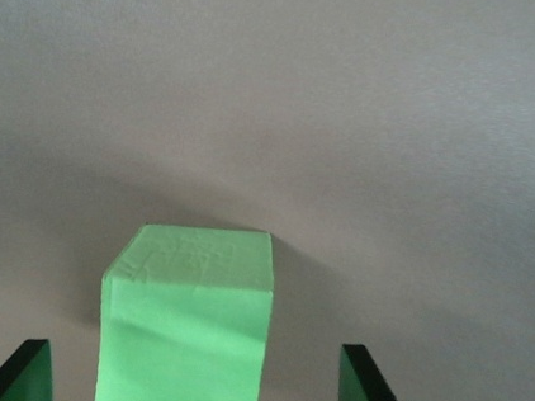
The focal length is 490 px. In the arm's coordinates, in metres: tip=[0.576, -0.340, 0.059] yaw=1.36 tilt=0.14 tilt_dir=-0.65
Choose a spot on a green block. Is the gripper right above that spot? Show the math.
Green block: at (188, 291)
Spot straight below the gripper: (196, 367)
Offset right in the image ≈ -0.002 m
Offset up in the image ≈ 0.027 m
Image right, in the arm's axes = (cos(yaw), sin(yaw)) = (cos(1.36), sin(1.36)) = (0.209, 0.978)
Image up, in the arm's axes = (-sin(yaw), cos(yaw)) = (-0.978, 0.209)
Move = offset right · image right + offset up · image up = -0.002 · (0.209, 0.978) + 0.027 · (-0.978, 0.209) = (-0.027, 0.004) m
Target = tip + move = (0.576, -0.340) + (-0.027, 0.004) = (0.549, -0.336) m
Distance to move = √((-0.027)² + 0.004²) = 0.027 m
Lined up (within 0.02 m)? 0.027 ≥ 0.02, so no
